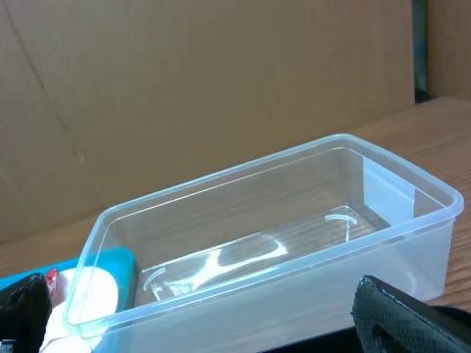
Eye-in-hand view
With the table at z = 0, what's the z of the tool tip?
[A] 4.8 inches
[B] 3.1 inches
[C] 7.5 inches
[C]
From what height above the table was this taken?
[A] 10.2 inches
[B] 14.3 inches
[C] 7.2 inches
[A]
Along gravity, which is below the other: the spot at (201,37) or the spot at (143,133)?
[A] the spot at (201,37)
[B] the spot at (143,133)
[B]
